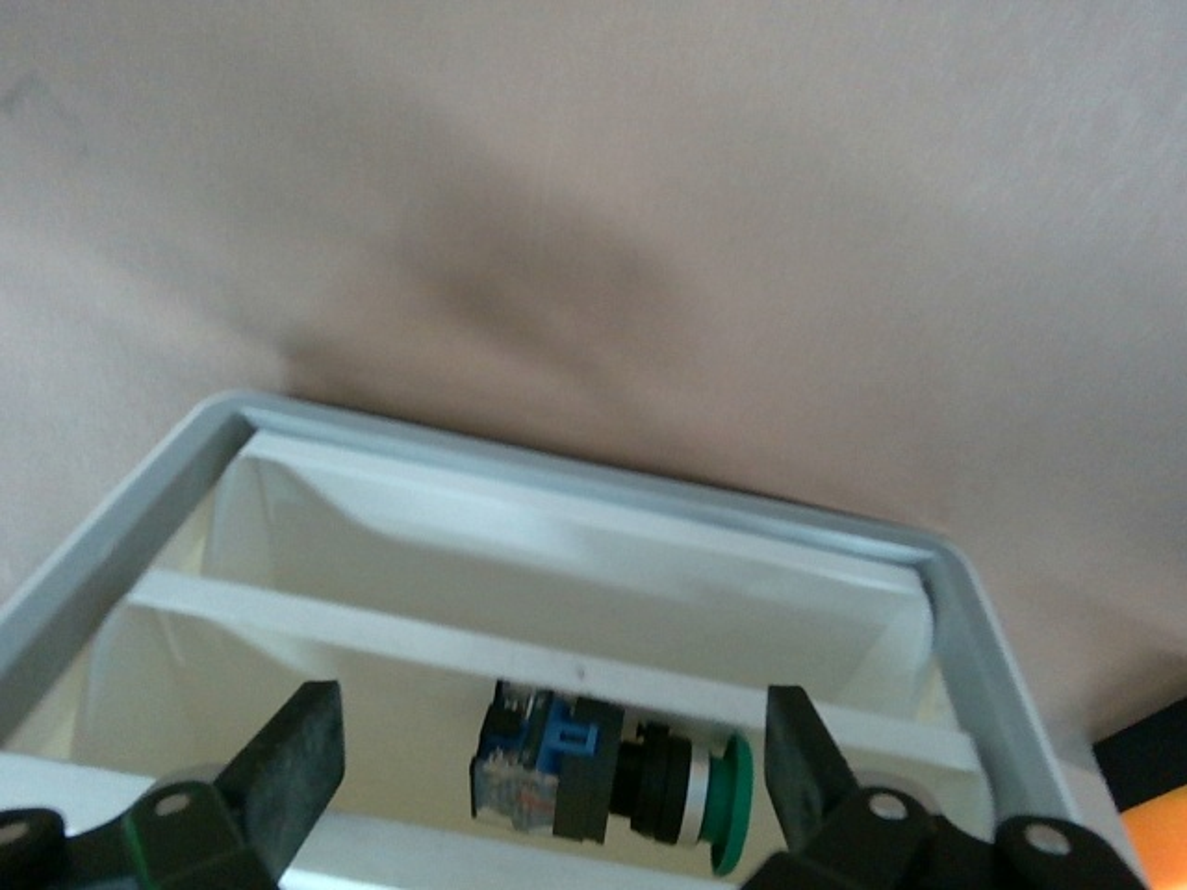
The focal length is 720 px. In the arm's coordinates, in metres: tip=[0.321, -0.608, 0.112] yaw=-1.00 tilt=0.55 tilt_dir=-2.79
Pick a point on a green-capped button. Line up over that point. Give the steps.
Green-capped button: at (612, 783)
Going straight down, the gripper lands at: (612, 432)
Offset right in the image ~ 0.013 m
Offset up in the image ~ -0.043 m
Image right, in the arm's axes = (cos(yaw), sin(yaw)) = (cos(-1.00), sin(-1.00)) = (0.540, -0.841)
Image up, in the arm's axes = (-sin(yaw), cos(yaw)) = (0.841, 0.540)
Move = offset right * image right + offset up * image up = 0.013 * (0.540, -0.841) + (-0.043) * (0.841, 0.540) = (-0.029, -0.034) m
Goal = tip + move = (0.321, -0.608) + (-0.029, -0.034) = (0.292, -0.642) m
Length of the move = sqrt((-0.029)**2 + (-0.034)**2) = 0.045 m
Lined up already (within 0.02 m)? 0.045 >= 0.02, so no
